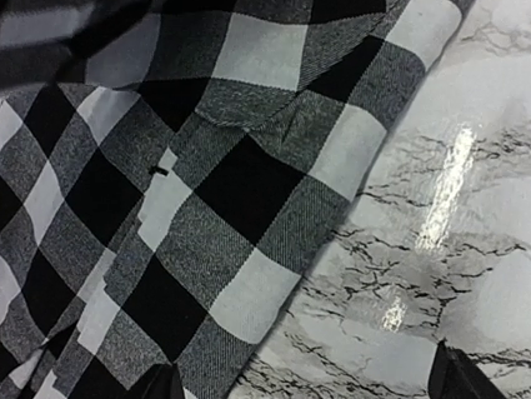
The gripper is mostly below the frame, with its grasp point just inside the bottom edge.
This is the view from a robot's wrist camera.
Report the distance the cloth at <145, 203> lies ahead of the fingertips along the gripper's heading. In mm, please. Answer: approximately 106 mm
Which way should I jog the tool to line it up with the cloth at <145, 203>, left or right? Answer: left
